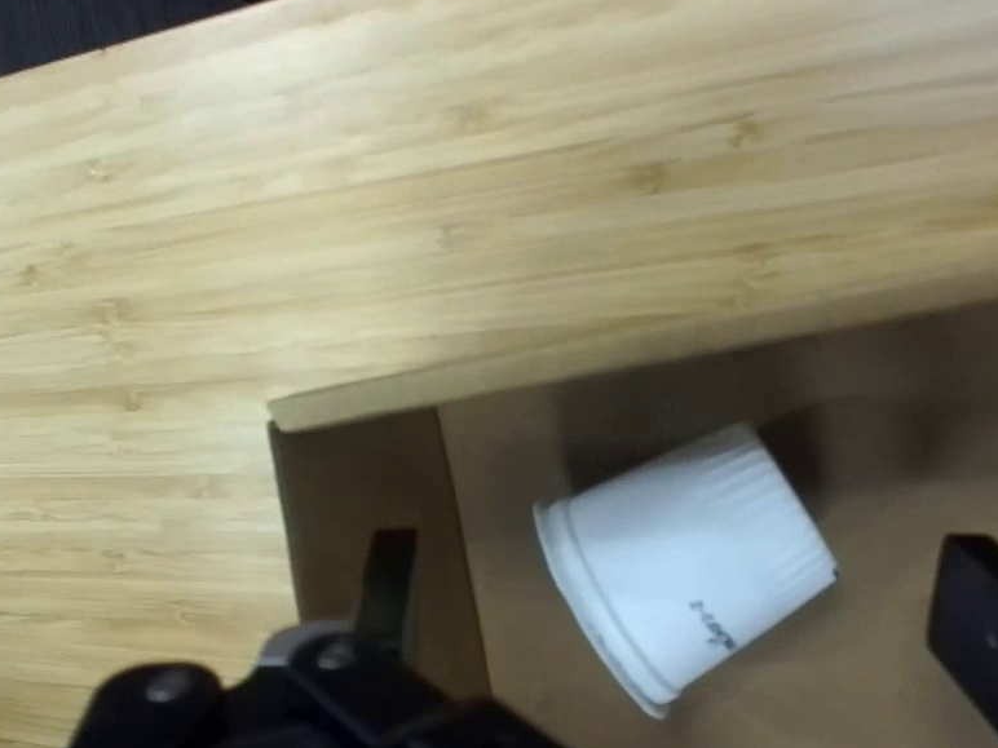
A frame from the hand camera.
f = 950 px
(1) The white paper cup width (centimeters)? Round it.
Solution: 5 centimetres.
